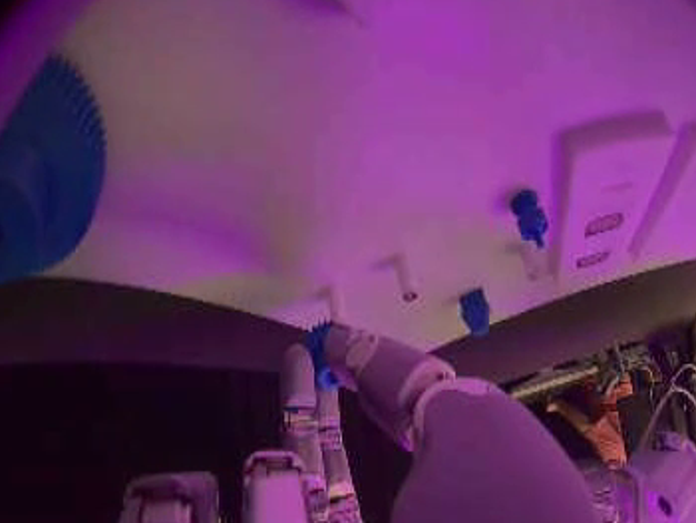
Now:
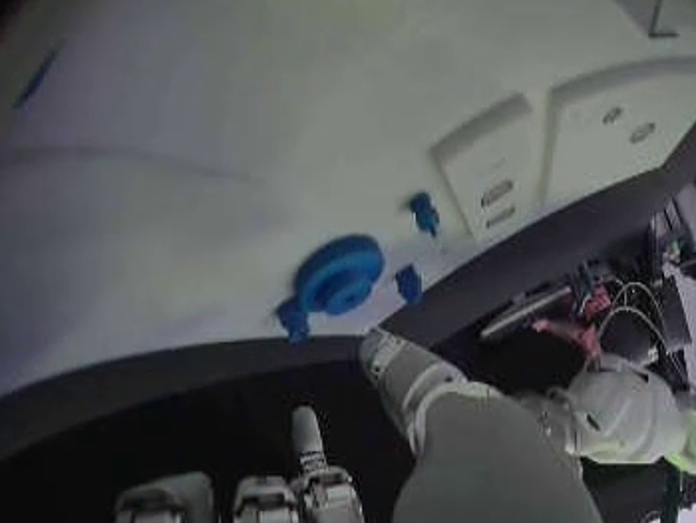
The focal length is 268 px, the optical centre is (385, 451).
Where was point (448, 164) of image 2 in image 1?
[578, 158]
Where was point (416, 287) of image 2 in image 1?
[484, 316]
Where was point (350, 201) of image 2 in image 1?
[454, 160]
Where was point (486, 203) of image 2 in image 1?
[590, 233]
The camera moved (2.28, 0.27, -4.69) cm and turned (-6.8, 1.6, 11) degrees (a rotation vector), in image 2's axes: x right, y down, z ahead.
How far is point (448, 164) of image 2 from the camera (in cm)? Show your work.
Same point in image 1: (578, 158)
Lens distortion: too large to triangulate
Depth by eye ≈ 9.8 cm
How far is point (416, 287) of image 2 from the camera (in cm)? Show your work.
Same point in image 1: (484, 316)
Lens distortion: too large to triangulate
Depth by eye ≈ 21.4 cm
